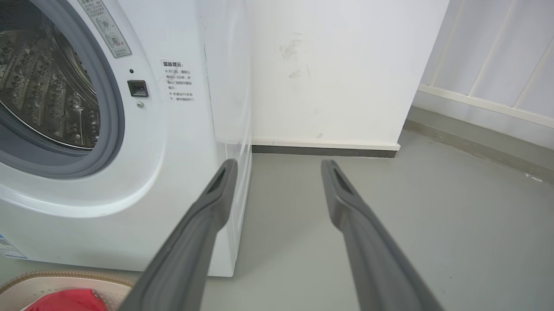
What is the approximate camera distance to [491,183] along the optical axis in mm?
888

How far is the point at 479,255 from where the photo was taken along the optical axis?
0.604 meters

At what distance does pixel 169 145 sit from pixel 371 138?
35.42 inches

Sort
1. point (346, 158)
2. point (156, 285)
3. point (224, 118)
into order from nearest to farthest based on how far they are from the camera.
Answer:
point (156, 285), point (224, 118), point (346, 158)

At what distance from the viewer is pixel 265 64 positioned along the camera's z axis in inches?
32.42

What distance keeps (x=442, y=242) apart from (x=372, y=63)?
65.8 centimetres

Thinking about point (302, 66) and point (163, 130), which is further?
point (302, 66)

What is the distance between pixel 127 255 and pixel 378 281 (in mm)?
586

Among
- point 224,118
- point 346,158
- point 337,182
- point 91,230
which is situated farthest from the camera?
point 346,158

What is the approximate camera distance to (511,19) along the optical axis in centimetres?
94.1

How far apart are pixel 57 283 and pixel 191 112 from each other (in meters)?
0.452

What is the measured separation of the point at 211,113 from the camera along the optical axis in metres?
0.285

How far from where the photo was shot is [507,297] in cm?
50.0

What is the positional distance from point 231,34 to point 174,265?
1.331 feet

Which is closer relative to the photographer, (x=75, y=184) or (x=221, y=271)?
(x=75, y=184)

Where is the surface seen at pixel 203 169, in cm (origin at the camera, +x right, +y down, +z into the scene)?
(-11.2, 2.5, 33.1)

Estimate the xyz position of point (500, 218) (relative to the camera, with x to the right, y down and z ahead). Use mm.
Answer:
(796, 231, 724)

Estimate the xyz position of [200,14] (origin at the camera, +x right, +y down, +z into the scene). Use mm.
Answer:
(-80, -148, 226)

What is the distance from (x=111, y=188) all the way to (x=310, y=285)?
0.491 metres

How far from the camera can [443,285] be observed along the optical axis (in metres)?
0.533

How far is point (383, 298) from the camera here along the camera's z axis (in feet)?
0.186

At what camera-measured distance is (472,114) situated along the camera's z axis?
126.3 cm

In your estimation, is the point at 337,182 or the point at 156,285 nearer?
the point at 156,285
